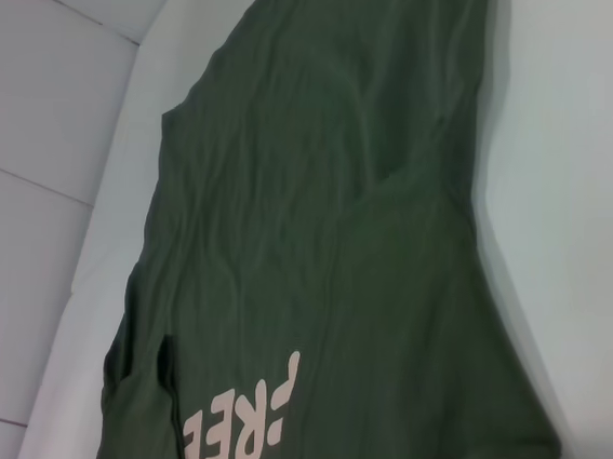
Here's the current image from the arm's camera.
- In three-dimensional space, how far apart are point (305, 341) and point (548, 58)?
- about 19.6 centimetres
- Check: point (244, 415) nearer than 76 centimetres to camera?
- yes
- how far between point (244, 415) and point (281, 420)
- about 5.0 centimetres
- Which is closest to the camera between point (281, 420) and point (589, 441)?
- point (589, 441)
- Can you measure point (524, 72) to point (589, 441)?
- about 17.2 centimetres
- Depth of point (524, 72) from the viewer?
- about 30.9 centimetres
